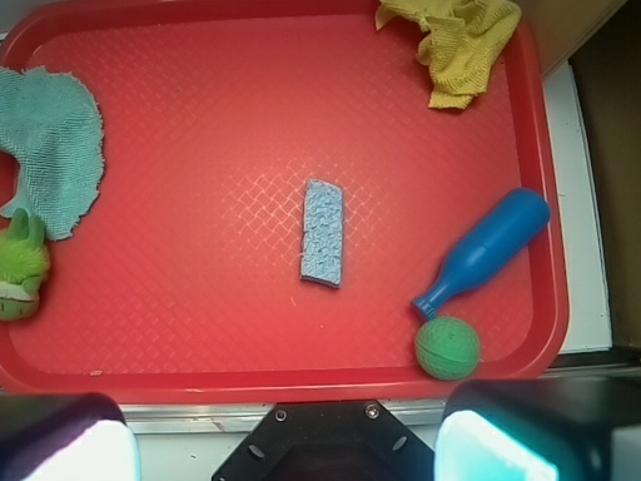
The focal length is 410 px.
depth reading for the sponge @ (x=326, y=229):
28.4 cm.
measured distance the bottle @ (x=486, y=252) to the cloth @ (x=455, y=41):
15.6 cm.
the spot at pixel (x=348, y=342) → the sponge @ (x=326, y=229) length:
7.9 cm.
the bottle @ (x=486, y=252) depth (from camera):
27.7 cm.
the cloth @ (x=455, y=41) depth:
31.2 cm.
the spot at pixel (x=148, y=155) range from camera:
29.8 cm.
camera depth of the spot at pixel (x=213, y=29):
31.9 cm.
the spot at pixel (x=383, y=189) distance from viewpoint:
30.6 cm.
